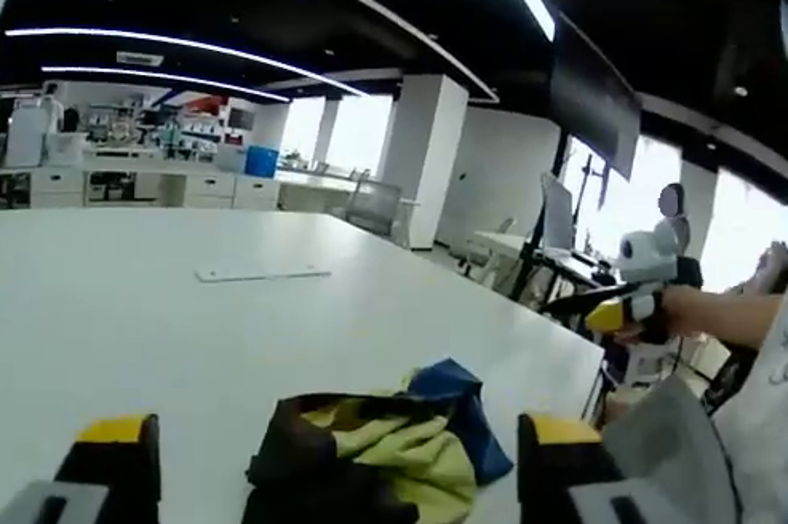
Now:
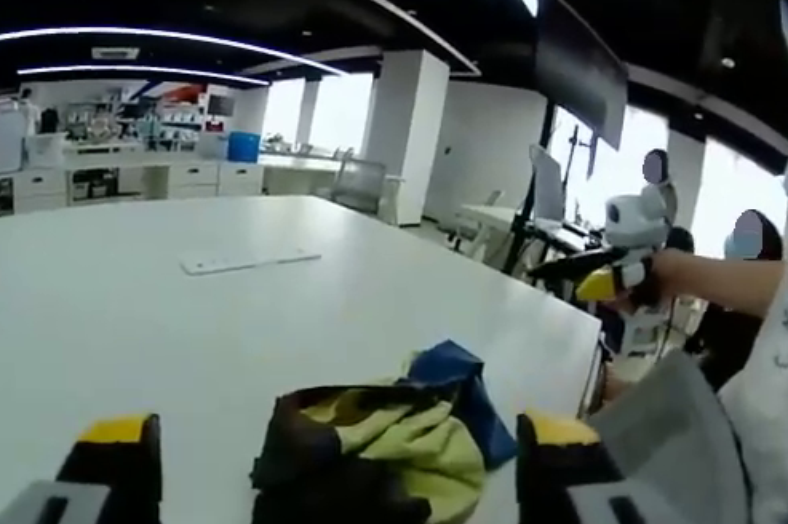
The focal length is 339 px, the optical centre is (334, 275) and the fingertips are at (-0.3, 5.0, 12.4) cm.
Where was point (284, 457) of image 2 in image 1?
[281, 456]
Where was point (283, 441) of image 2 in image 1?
[282, 442]
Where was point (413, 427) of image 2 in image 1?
[407, 437]
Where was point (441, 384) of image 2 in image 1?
[438, 398]
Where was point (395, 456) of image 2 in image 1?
[389, 463]
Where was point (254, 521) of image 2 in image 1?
[246, 515]
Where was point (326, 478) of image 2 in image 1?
[321, 480]
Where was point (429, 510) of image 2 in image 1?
[417, 515]
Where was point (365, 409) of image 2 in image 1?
[363, 418]
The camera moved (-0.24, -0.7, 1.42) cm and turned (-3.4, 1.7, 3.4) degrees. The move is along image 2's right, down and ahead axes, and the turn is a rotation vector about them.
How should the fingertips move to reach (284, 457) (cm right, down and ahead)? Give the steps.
Match in image 1: (281, 456)
Lens distortion: large, but it mostly cancels out here
Corrected for the turn = (281, 456) rotated by (3.4, -1.7, -3.4) degrees = (282, 435)
Parallax in y = 435 - 457 = -22 px
Pixels from centre = 435 - 275 = 160 px
Depth = (focal length × move down - pixels from centre × move ahead) / parallax = (339 × (-0.7) - 160 × 1.42) / (-22) = (-237.3 - 227.2) / (-22) = -464.5 / (-22) = 21.1 cm
Right of the camera ≈ -3.5 cm
Down from the camera ≈ 12.8 cm
From the fingertips = (right, down, depth) - fingertips = (-3.5, 12.8, 21.1) - (-0.3, 5.0, 12.4) = (-3.2, 7.8, 8.7) cm
If I closed now, would that point be between the fingertips? no
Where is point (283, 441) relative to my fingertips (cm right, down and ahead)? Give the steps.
Match in image 1: (282, 442)
Lens distortion: large, but it mostly cancels out here
Corrected for the turn = (282, 442) rotated by (3.4, -1.7, -3.4) degrees = (282, 421)
Parallax in y = 421 - 441 = -20 px
Pixels from centre = 421 - 275 = 146 px
Depth = (focal length × move down - pixels from centre × move ahead) / parallax = (339 × (-0.7) - 146 × 1.42) / (-20) = (-237.3 - 207.32) / (-20) = -444.62 / (-20) = 22.2 cm
Right of the camera ≈ -3.7 cm
Down from the camera ≈ 12.1 cm
From the fingertips = (right, down, depth) - fingertips = (-3.7, 12.1, 22.2) - (-0.3, 5.0, 12.4) = (-3.4, 7.1, 9.8) cm
If I closed now, would that point be between the fingertips? no
